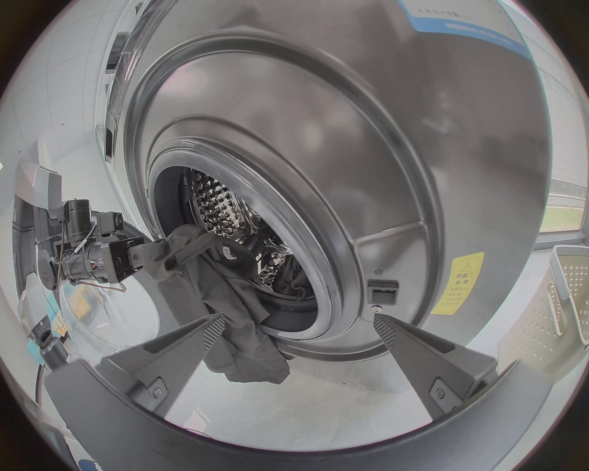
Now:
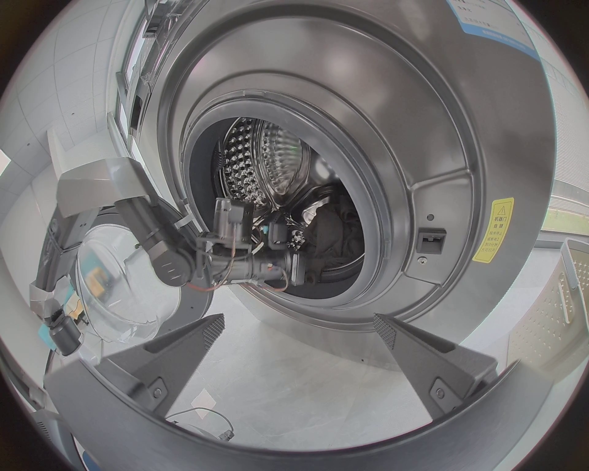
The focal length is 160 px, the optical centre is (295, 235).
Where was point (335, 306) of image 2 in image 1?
[303, 339]
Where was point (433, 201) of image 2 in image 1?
[380, 257]
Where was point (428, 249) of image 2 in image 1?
[381, 300]
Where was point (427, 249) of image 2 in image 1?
[380, 300]
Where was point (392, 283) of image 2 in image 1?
[351, 325]
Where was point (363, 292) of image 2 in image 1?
[326, 330]
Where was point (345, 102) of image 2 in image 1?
[271, 153]
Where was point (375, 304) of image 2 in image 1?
[340, 340]
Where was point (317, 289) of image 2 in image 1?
[287, 320]
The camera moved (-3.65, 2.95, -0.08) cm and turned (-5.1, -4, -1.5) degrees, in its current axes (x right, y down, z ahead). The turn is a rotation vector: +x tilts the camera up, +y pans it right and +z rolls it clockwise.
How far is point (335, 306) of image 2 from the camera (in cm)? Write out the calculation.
In image 1: (303, 339)
Lens distortion: too large to triangulate
Depth ≈ 22.8 cm
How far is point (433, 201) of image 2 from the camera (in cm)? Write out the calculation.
In image 1: (380, 257)
Lens distortion: too large to triangulate
Depth ≈ 8.5 cm
